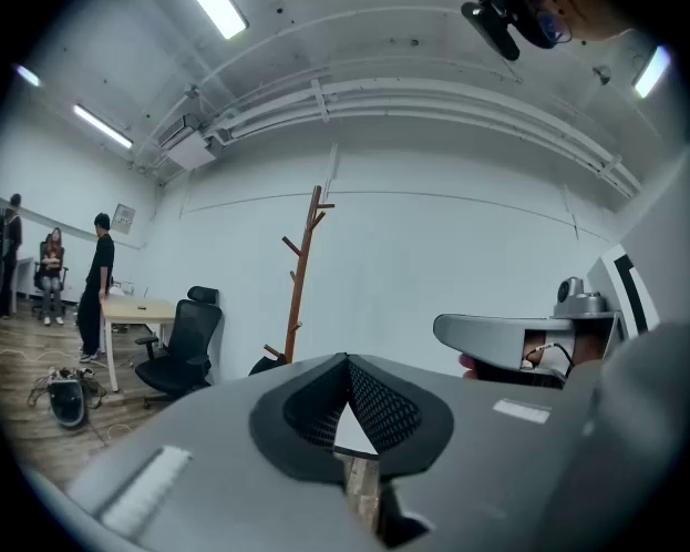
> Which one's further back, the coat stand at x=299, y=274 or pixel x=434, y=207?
The more distant is pixel x=434, y=207.
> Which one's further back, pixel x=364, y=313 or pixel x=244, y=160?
The more distant is pixel x=244, y=160.
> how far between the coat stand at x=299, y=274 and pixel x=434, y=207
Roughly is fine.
I'd say 45in.
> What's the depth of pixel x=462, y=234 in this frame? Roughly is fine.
Around 42in.
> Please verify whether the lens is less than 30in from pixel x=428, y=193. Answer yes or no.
no
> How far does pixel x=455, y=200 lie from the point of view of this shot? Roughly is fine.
44in.
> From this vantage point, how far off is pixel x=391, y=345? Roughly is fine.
That's 41in.
